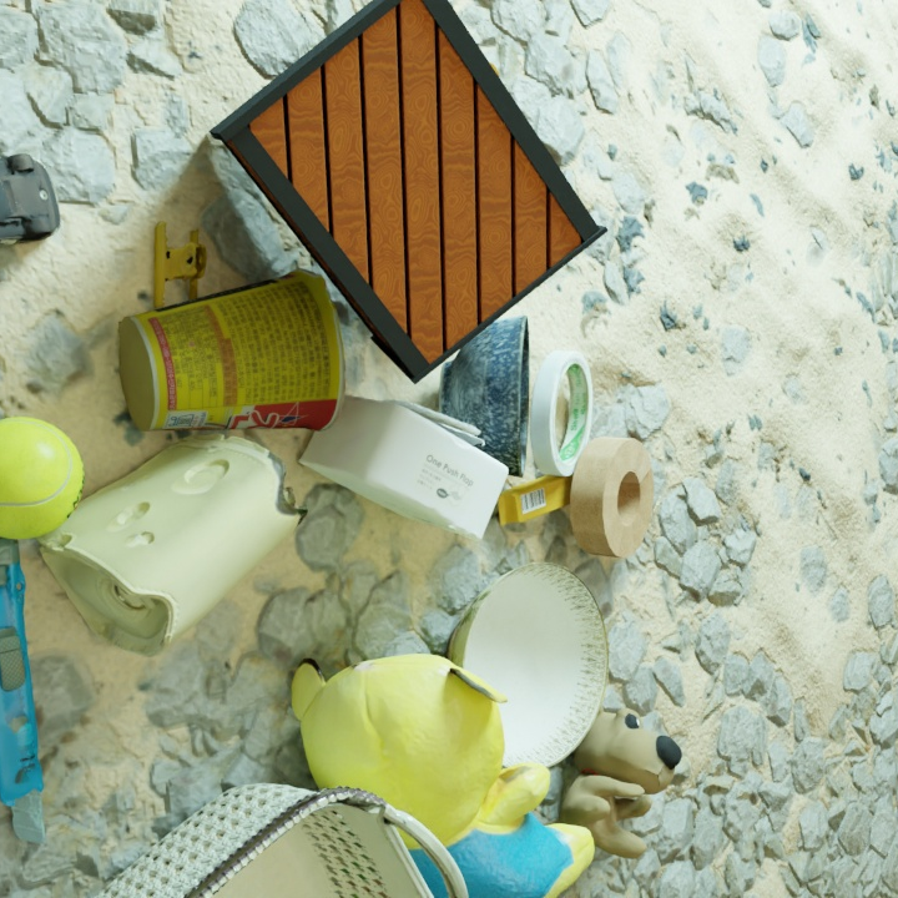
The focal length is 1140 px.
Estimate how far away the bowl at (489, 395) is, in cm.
80.7
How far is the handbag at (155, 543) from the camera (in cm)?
64.3
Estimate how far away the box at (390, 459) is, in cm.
75.1
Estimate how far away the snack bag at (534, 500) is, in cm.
87.7
